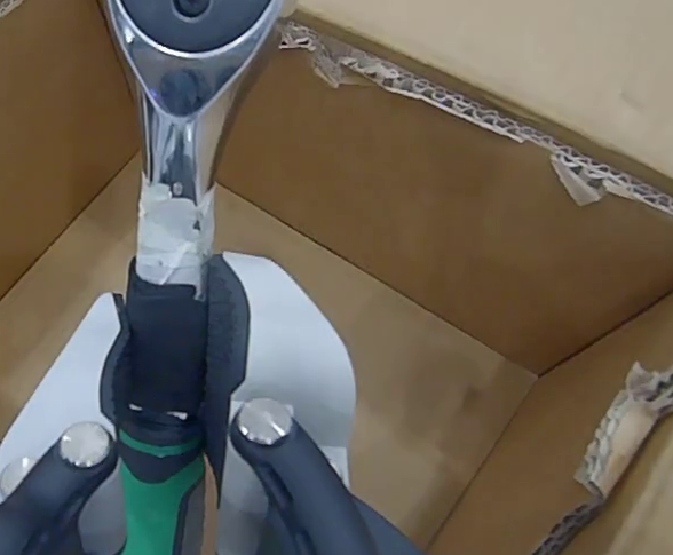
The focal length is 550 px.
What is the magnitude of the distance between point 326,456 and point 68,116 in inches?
11.05

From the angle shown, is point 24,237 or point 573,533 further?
point 24,237

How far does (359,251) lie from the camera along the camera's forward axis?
335 mm

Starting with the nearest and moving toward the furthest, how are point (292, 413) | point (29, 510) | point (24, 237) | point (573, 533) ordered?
point (29, 510), point (292, 413), point (573, 533), point (24, 237)

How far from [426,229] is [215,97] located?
0.198 metres

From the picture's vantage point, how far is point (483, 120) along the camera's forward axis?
8.36 inches

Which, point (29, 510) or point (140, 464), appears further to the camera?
point (140, 464)

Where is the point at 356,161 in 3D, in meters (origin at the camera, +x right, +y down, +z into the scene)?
(0.009, -0.054, 0.267)

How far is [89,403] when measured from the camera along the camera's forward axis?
9.0cm

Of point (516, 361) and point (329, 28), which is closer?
point (329, 28)

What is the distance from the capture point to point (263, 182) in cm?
33.4

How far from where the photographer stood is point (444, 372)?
0.333m

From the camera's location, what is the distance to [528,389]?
1.087 feet

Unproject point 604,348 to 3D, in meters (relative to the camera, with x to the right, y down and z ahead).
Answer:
(0.111, 0.030, 0.264)

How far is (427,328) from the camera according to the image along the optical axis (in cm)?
34.2

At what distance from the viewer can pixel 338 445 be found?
9.0cm

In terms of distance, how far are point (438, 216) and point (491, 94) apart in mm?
70

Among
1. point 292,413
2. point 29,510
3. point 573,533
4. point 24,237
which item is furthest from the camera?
point 24,237

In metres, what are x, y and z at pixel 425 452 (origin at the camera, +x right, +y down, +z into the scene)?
(0.045, 0.093, 0.316)

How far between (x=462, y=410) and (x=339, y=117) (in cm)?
17.4

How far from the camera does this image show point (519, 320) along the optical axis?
11.89 inches

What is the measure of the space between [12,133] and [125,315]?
0.215 metres

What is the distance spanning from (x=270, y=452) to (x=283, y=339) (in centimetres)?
2.4
